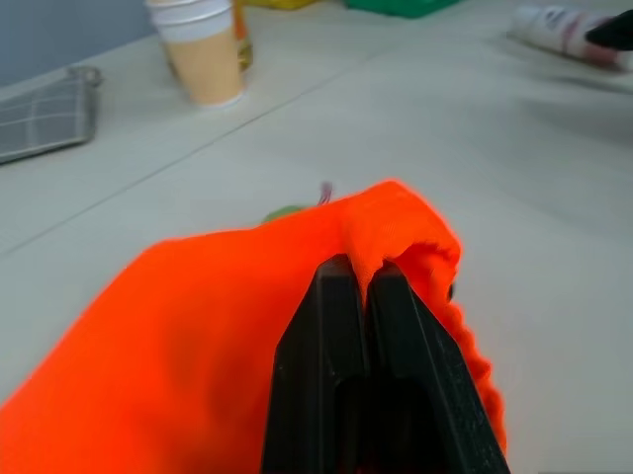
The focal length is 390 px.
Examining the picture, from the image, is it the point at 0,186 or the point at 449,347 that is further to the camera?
the point at 0,186

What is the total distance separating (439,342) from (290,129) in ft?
0.984

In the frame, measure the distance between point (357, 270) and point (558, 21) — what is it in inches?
16.66

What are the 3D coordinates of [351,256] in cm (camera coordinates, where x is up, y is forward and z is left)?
(-0.4, 8.3, -0.7)

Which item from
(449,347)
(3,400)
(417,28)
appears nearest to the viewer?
(449,347)

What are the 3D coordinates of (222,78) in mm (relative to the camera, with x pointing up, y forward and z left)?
(154, 375, 91)

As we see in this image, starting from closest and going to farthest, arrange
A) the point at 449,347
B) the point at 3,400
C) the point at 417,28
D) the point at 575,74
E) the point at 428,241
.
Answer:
the point at 449,347 → the point at 428,241 → the point at 3,400 → the point at 575,74 → the point at 417,28

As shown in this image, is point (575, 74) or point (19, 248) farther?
point (575, 74)

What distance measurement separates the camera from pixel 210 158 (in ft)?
1.052

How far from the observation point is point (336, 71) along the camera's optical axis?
42.0cm

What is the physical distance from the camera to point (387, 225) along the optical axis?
9.3 centimetres

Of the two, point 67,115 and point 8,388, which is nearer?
point 8,388

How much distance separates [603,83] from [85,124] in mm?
471

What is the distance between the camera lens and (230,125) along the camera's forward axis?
0.358 m

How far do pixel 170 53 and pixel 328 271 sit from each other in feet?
1.184

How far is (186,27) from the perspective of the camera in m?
0.335

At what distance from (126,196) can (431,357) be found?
28.9 centimetres

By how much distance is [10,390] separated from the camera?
183 millimetres

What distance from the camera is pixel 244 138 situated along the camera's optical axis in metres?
0.338

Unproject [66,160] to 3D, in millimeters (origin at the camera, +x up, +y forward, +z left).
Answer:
(70, 351, 227)

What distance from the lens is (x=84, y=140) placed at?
14.37 inches

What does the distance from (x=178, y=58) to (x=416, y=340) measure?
37.5cm

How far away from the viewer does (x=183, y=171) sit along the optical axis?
0.311m
